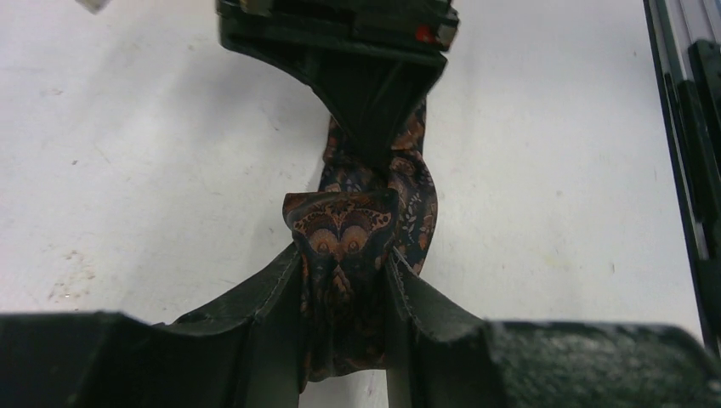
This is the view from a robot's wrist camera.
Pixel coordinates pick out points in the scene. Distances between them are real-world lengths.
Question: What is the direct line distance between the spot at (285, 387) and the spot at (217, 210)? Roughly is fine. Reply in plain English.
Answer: The spot at (217, 210) lies at a distance from the spot at (285, 387) of about 6 inches.

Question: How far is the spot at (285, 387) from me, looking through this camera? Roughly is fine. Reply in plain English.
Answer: The photo places the spot at (285, 387) at a depth of 3 inches.

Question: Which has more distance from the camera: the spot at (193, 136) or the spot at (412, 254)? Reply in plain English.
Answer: Given the spot at (412, 254) and the spot at (193, 136), the farther one from the lens is the spot at (193, 136).

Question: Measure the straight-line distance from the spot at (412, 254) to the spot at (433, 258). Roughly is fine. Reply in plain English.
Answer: The straight-line distance between the spot at (412, 254) and the spot at (433, 258) is 2 inches.

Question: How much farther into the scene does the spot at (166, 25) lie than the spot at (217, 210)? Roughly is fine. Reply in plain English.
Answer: The offset in depth of the spot at (166, 25) relative to the spot at (217, 210) is 2 inches.

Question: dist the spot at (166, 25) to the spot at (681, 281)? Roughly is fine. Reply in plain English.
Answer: The actual distance between the spot at (166, 25) and the spot at (681, 281) is close to 15 inches.

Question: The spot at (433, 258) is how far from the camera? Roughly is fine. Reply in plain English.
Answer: The spot at (433, 258) has a depth from the camera of 9 inches.

